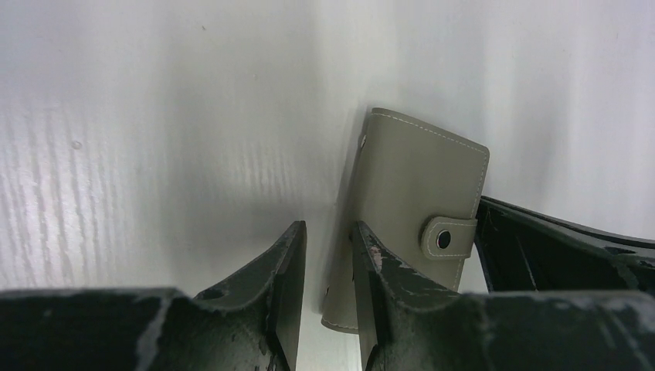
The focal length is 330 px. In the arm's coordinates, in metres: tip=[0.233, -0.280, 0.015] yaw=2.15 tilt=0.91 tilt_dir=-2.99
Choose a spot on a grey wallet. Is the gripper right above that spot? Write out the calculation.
Grey wallet: pixel (417, 183)
Where the gripper would land: (319, 224)
Error right in the image ≈ 0.042 m
Error up in the image ≈ 0.019 m
Image right, in the arm's axes = (cos(yaw), sin(yaw)) = (cos(2.15), sin(2.15)) = (-0.547, 0.837)
Image up, in the arm's axes = (-sin(yaw), cos(yaw)) = (-0.837, -0.547)
Move = error right × image right + error up × image up = 0.042 × (-0.547, 0.837) + 0.019 × (-0.837, -0.547) = (-0.039, 0.025) m
Goal = tip + move = (0.233, -0.280) + (-0.039, 0.025) = (0.194, -0.255) m
Length of the move = √((-0.039)² + 0.025²) = 0.046 m
Lined up (within 0.02 m)? 0.046 ≥ 0.02, so no
